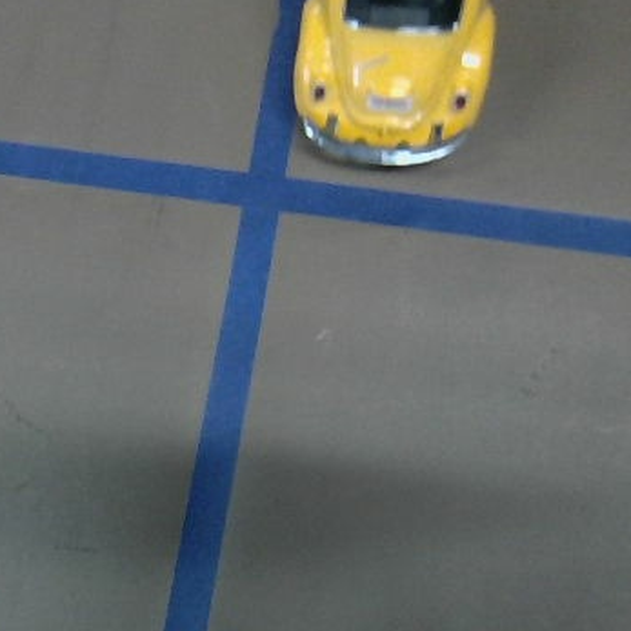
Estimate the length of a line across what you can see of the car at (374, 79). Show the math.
Physical size ≈ 4.7 cm
Opposite edges: (295, 79), (488, 79)
Size in the image = 488 − 295 = 193 px
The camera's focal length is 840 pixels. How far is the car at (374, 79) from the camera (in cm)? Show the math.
Depth = focal length × physical size / size in the image = 840 × 4.7 / 193 = 20.5 cm
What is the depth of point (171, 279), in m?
0.222
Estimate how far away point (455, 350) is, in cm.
21.2
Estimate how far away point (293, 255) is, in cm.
22.1
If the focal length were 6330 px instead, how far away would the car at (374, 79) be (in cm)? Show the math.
Depth = focal length × physical size / size in the image = 6330 × 4.7 / 193 = 154.2 cm
